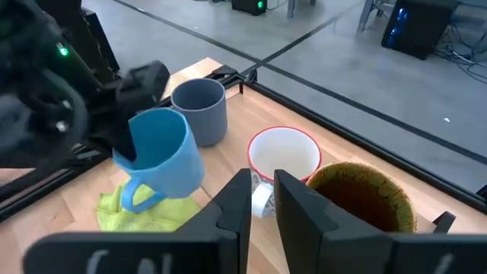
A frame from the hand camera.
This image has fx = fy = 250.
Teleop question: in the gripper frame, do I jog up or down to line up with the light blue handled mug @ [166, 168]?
down

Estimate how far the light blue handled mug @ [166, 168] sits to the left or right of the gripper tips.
left 0.091 metres

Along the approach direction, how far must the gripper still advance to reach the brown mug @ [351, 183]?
0.140 metres

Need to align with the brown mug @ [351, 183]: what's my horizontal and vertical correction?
right 0.109 metres and down 0.088 metres

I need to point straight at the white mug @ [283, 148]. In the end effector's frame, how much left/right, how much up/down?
right 0.038 metres and down 0.062 metres

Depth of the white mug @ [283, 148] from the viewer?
0.296 metres

